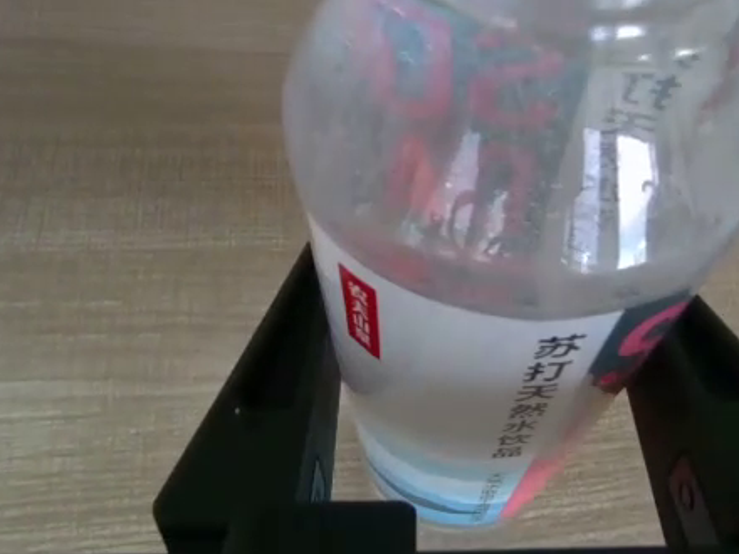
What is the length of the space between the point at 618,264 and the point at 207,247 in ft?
0.613

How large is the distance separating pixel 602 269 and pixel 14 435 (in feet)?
0.632

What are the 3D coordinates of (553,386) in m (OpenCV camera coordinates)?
(0.026, 0.015, 0.074)

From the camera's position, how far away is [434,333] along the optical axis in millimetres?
68

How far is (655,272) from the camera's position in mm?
59

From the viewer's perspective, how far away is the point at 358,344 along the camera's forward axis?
0.082 m

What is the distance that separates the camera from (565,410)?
8.2 cm

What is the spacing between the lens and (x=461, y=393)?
0.077 meters

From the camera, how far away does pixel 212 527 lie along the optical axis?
6.8 cm

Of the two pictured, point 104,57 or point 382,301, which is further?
point 104,57

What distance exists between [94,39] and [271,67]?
3.14 inches

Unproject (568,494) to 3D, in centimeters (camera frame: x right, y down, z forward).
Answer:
(7.4, 8.1, 19.6)

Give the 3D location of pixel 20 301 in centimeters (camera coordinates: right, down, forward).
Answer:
(-12.1, 0.8, 20.3)

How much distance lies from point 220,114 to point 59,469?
15.4 centimetres

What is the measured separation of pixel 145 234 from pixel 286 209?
0.055 meters

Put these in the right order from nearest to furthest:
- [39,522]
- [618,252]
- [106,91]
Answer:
[618,252]
[39,522]
[106,91]

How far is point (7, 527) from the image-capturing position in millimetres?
172

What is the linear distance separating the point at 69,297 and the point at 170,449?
0.067 meters

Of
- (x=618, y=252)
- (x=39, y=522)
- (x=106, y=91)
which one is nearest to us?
(x=618, y=252)

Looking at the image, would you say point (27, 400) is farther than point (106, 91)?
No

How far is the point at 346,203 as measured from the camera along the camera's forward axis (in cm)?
6.6

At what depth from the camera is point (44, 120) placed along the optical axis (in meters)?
0.238

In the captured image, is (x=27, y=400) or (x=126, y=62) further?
(x=126, y=62)
